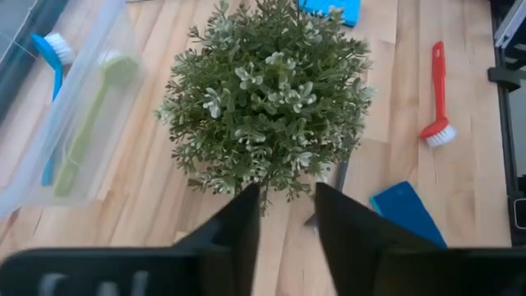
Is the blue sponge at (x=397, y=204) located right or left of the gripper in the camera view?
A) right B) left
A
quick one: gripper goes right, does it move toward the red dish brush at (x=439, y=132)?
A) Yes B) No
A
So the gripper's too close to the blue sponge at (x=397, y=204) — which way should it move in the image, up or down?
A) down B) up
B
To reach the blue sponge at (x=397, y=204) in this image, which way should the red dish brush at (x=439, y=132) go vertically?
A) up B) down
B
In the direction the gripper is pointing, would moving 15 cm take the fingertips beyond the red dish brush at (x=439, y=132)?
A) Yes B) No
B
